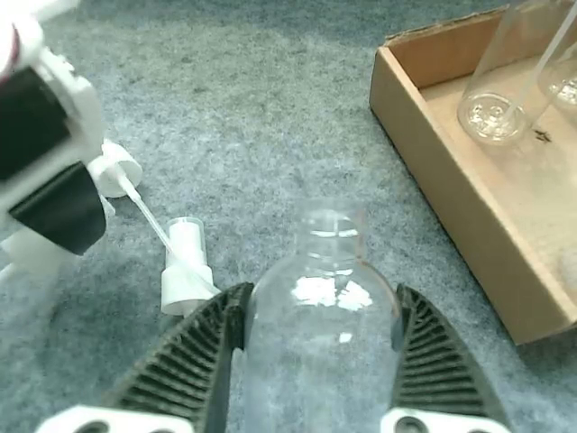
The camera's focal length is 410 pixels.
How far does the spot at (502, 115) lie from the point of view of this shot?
The depth is 231 mm.

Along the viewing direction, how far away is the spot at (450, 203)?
Roughly 192 mm.

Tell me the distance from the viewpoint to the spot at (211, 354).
Somewhere near 95 mm.

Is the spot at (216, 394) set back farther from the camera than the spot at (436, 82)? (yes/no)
No.

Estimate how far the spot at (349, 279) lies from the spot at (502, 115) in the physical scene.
Close to 175 mm.

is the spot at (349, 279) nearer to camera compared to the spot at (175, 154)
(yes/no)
Yes.

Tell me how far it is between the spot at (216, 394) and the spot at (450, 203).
approx 144 mm

